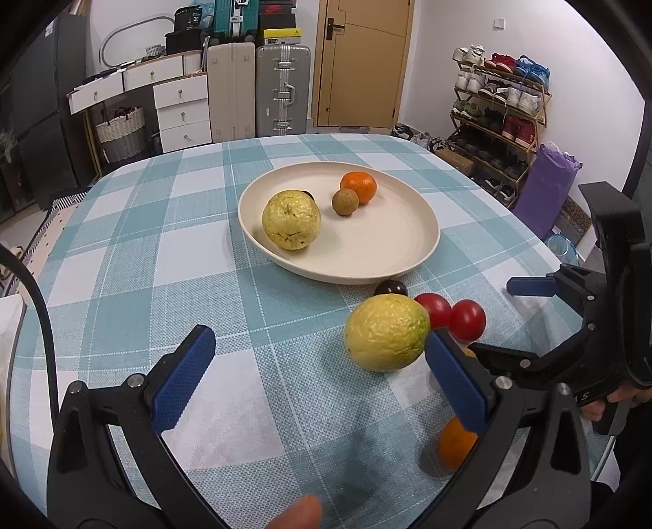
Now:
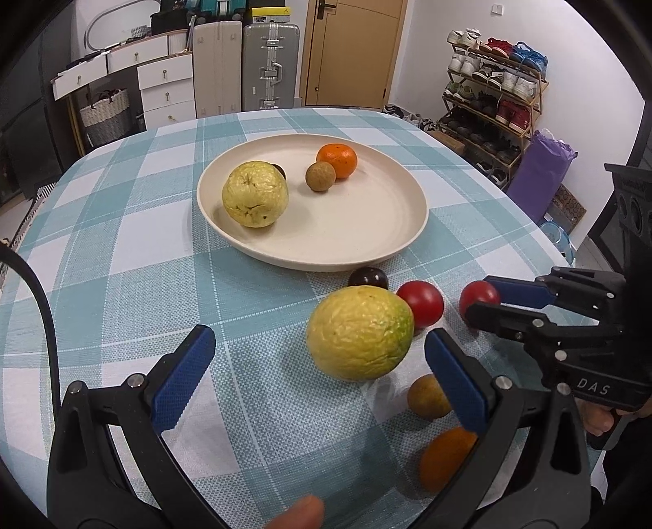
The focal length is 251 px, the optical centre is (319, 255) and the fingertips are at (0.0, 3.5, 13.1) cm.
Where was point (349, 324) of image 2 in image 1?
[381, 322]
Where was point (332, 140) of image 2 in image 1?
[353, 167]
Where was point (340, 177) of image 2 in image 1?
[362, 202]
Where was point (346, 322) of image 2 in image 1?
[379, 321]
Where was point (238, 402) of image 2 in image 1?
[284, 394]
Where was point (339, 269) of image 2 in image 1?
[366, 282]
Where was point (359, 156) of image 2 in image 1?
[378, 182]
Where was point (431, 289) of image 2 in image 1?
[442, 300]
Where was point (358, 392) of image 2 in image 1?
[386, 383]
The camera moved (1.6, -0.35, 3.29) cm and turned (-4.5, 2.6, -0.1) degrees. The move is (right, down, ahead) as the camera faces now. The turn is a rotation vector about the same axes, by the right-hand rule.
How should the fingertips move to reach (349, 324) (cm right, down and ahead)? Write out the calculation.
In image 1: (381, 322)
Lens distortion: small
Corrected for the turn = (381, 322) rotated by (4.5, -2.6, 0.1) degrees = (368, 301)
Disparity in y = 301 - 324 = -23 px
Pixels from centre = 301 - 255 = 46 px
Depth = (focal length × move down - pixels from centre × move ahead) / disparity = (251 × (-0.35) - 46 × 3.29) / (-23) = (-87.85 - 151.34) / (-23) = -239.19 / (-23) = 10.4 cm
Right of the camera ≈ 1.3 cm
Down from the camera ≈ 3.0 cm
Offset = (right, down, depth) - fingertips = (1.3, 3.0, 10.4) - (0.0, 3.5, 13.1) = (1.3, -0.5, -2.7) cm
Between the fingers? maybe
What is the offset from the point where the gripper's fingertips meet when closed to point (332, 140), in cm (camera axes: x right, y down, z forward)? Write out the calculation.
In image 1: (353, 167)
Lens distortion: small
Corrected for the turn = (353, 167) rotated by (4.5, -2.6, 0.1) degrees = (343, 145)
Disparity in x = 343 - 332 = 11 px
Pixels from centre = 343 - 319 = 24 px
Depth = (focal length × move right - pixels from centre × move ahead) / disparity = (251 × 1.6 - 24 × 3.29) / 11 = (401.6 - 78.96) / 11 = 322.64 / 11 = 29.3 cm
Right of the camera ≈ 1.7 cm
Down from the camera ≈ -14.6 cm
Offset = (right, down, depth) - fingertips = (1.7, -14.6, 29.3) - (0.0, 3.5, 13.1) = (1.7, -18.1, 16.2) cm
Between the fingers? no
